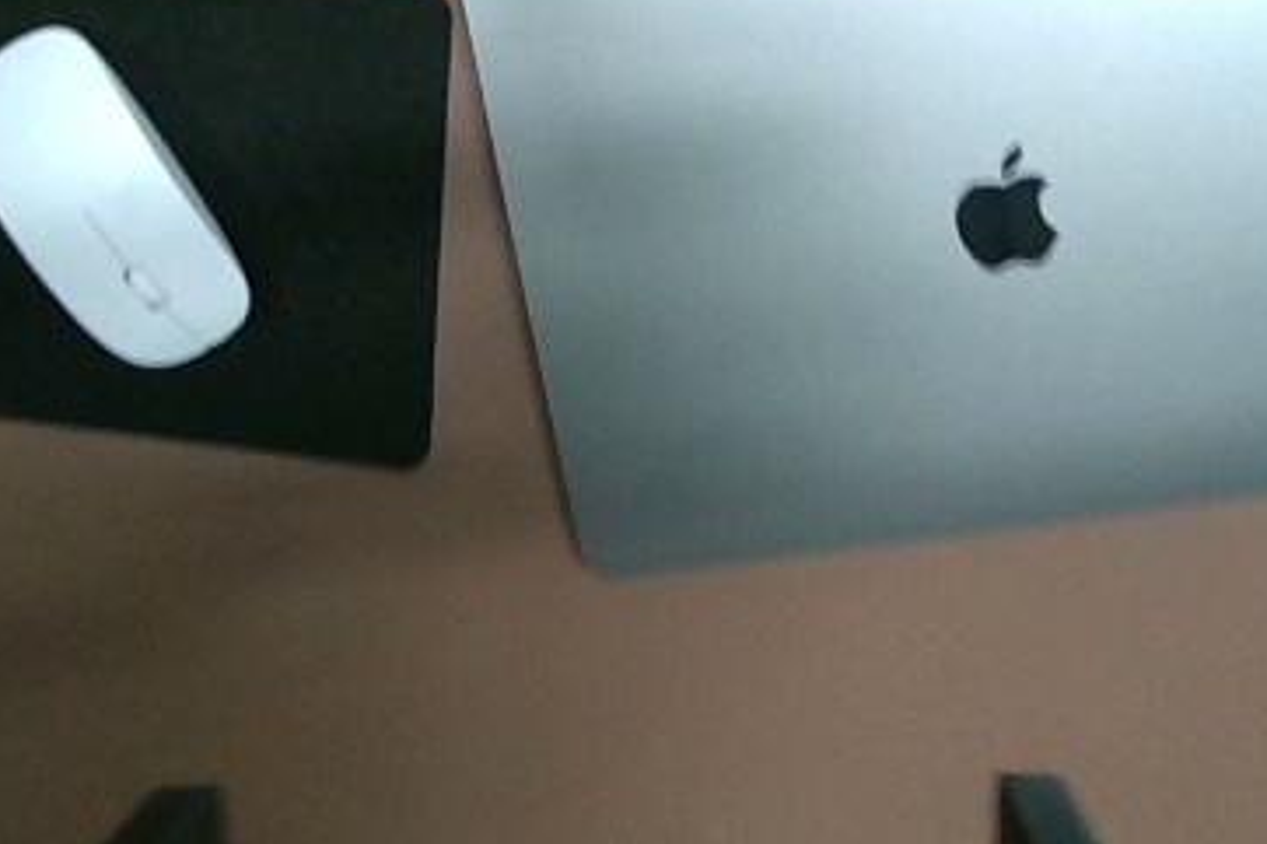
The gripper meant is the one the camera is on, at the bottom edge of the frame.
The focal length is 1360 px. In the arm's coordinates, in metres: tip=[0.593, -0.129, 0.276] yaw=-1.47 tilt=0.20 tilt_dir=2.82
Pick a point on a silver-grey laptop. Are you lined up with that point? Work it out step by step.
Silver-grey laptop: pixel (806, 120)
Going straight down, the gripper lands at: (740, 266)
Gap right in the image ≈ 0.021 m
Gap up in the image ≈ 0.045 m
Image right, in the arm's axes = (cos(yaw), sin(yaw)) = (cos(-1.47), sin(-1.47)) = (0.101, -0.995)
Image up, in the arm's axes = (-sin(yaw), cos(yaw)) = (0.995, 0.101)
Move = gap right × image right + gap up × image up = 0.021 × (0.101, -0.995) + 0.045 × (0.995, 0.101) = (0.047, -0.016) m
Goal = tip + move = (0.593, -0.129) + (0.047, -0.016) = (0.640, -0.145) m
Distance to move = √(0.047² + (-0.016)²) = 0.050 m
Lined up (within 0.02 m)? 0.050 ≥ 0.02, so no
